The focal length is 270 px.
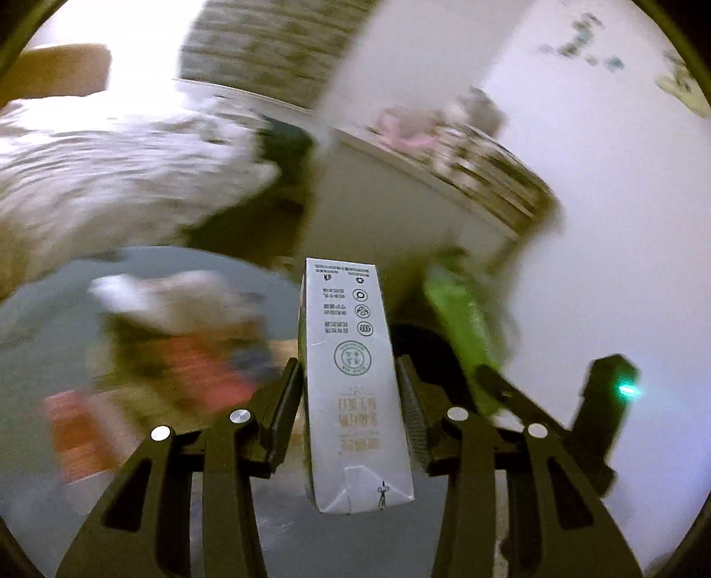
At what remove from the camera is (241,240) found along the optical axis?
1.08 meters

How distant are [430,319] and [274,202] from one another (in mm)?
1167

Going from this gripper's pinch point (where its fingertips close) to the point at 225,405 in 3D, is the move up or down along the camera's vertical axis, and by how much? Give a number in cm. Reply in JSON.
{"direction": "down", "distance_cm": 3.9}

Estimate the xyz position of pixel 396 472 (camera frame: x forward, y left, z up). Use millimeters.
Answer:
(84, -17, -63)

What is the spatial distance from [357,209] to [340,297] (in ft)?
1.94

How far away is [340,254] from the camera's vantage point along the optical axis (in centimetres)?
75.0

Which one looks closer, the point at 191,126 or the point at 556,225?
the point at 556,225

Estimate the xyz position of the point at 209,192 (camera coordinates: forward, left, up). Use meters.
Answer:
(0.675, 0.406, 0.302)

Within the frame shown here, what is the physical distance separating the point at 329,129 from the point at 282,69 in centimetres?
54.8

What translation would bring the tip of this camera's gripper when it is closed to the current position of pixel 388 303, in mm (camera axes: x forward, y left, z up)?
(706, -116, 15)

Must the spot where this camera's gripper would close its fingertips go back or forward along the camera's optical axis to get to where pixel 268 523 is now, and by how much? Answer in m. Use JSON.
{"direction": "forward", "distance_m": 0.020}

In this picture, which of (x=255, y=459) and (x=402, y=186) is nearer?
(x=255, y=459)

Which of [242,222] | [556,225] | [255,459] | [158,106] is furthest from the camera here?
[158,106]

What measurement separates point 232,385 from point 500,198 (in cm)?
76.3

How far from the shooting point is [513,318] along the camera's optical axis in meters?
0.67

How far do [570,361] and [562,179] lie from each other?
0.53 meters

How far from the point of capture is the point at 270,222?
1.53 metres

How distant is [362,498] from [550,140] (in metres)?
1.08

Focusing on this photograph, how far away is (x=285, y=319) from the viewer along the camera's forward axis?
328mm

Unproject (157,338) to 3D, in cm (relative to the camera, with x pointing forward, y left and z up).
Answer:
(18.0, 15.6, -3.3)

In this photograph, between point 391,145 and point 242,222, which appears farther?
point 242,222

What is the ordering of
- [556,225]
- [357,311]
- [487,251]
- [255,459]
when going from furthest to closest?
[487,251] > [556,225] > [357,311] > [255,459]

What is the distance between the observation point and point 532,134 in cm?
73.0

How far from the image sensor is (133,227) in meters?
0.40

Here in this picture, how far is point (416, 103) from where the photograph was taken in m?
1.39

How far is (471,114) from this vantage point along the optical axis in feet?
3.24

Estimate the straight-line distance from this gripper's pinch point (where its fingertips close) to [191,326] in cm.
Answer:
16.2
